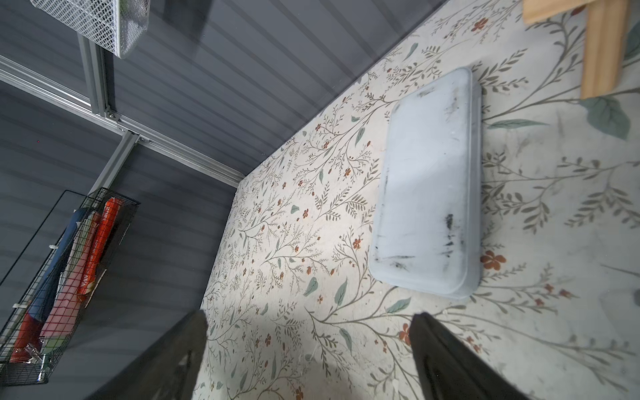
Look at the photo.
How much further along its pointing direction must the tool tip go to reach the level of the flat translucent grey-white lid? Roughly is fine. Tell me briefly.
About 4 inches.
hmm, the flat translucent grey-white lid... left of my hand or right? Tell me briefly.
right
